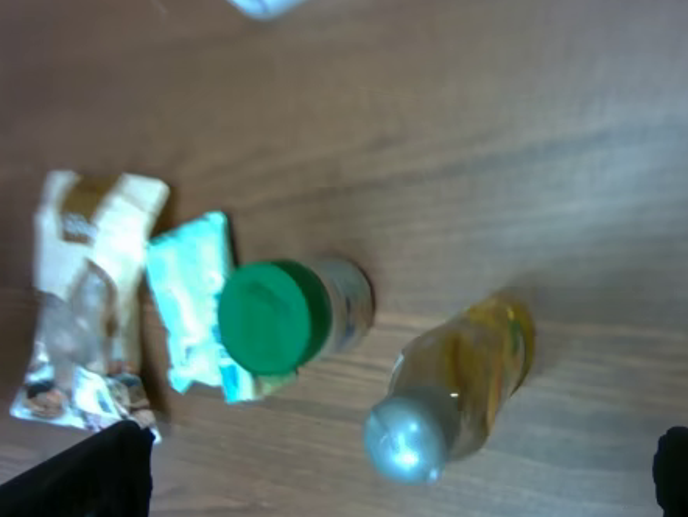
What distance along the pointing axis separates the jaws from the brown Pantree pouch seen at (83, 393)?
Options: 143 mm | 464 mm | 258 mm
258 mm
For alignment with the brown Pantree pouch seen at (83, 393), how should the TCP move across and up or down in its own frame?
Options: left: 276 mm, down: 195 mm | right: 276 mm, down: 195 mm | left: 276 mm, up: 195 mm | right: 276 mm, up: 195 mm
left: 276 mm, down: 195 mm
